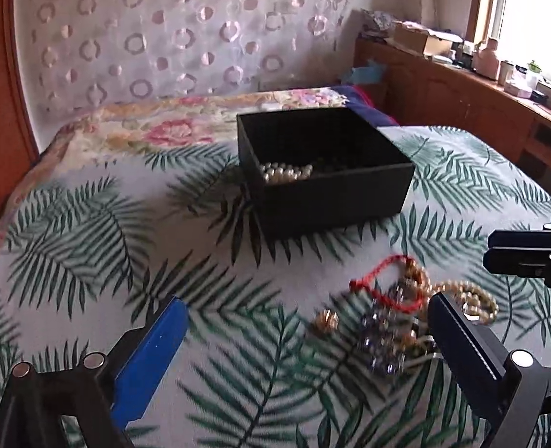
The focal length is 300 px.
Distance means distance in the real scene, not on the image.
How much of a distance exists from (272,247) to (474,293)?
16.3 centimetres

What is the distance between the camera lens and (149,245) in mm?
228

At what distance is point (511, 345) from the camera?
0.152 metres

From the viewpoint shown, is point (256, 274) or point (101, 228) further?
point (101, 228)

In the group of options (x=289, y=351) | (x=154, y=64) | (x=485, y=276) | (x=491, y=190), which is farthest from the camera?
(x=154, y=64)

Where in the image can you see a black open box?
(328, 173)

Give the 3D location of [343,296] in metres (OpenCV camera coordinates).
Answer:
(0.045, 0.049, 0.195)

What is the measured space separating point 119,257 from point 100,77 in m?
1.976

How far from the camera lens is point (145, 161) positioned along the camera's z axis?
324mm

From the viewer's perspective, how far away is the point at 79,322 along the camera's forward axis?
0.171 m

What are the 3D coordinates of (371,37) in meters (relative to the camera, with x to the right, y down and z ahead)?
(0.669, -1.359, 1.799)

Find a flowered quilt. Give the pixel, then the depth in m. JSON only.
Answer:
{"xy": [172, 124], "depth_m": 1.093}

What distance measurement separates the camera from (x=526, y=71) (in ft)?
3.326

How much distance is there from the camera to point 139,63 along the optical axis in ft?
5.274

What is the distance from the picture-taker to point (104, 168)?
0.315m

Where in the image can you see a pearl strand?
[286,172]

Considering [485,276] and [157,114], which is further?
[157,114]

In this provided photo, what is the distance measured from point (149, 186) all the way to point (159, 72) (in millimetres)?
1822

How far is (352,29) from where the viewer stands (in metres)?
1.849

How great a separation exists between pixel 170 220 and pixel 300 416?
0.613 feet
